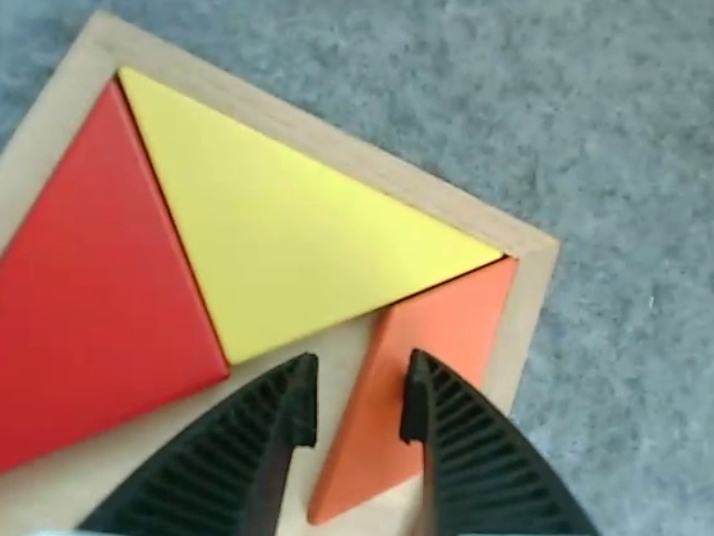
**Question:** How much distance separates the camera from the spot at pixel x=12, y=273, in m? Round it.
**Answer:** Around 0.12 meters.

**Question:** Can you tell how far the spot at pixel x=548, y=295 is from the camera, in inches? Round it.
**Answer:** Around 6 inches.

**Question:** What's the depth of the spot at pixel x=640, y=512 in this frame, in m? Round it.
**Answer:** Around 0.15 meters.

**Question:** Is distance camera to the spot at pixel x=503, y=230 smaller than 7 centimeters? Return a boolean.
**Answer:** False

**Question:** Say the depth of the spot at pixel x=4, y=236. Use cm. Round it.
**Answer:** Around 12 centimeters.

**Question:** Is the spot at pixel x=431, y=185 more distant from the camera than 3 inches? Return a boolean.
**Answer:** True

